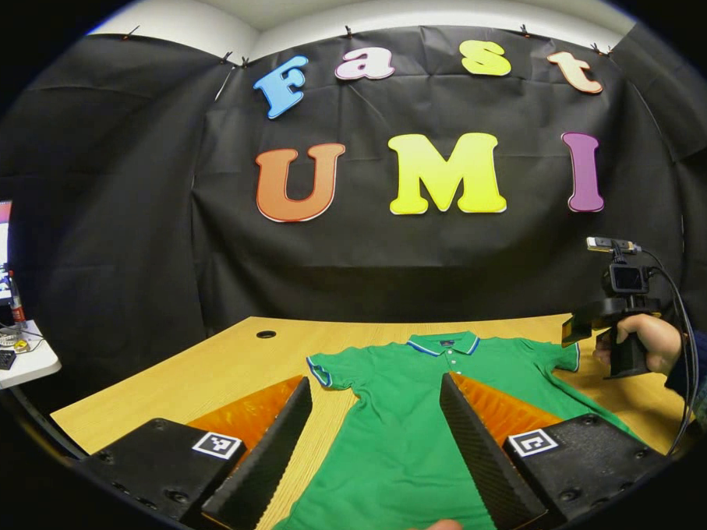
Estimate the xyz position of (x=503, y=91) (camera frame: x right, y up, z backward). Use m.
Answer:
(0.453, 0.638, -0.501)

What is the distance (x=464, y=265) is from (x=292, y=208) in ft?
1.737

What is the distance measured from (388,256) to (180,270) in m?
0.692

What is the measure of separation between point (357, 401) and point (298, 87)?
3.382ft

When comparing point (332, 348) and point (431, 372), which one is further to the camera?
point (332, 348)

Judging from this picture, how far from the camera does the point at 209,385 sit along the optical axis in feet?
1.164

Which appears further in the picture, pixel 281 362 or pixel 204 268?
pixel 204 268

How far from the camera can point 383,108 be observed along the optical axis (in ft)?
2.041

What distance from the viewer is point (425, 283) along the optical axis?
66.4 cm

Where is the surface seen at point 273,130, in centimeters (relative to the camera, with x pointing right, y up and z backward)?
(-28.9, 51.3, -71.2)

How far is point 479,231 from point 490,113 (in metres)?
0.426

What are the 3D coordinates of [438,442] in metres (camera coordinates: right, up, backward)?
(0.091, -0.244, -0.216)

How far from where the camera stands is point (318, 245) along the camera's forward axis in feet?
2.347

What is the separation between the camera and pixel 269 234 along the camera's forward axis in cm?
73.5

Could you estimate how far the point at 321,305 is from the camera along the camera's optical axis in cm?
74.2

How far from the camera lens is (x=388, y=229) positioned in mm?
671

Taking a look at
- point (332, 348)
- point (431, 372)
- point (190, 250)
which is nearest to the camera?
point (431, 372)

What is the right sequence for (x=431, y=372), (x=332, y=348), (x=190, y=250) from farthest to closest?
(x=190, y=250) → (x=332, y=348) → (x=431, y=372)

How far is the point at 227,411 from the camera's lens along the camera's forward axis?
0.090 m

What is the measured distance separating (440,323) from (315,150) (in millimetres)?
689

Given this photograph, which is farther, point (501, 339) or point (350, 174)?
point (350, 174)

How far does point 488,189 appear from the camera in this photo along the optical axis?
581mm

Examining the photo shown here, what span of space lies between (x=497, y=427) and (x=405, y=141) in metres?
0.742
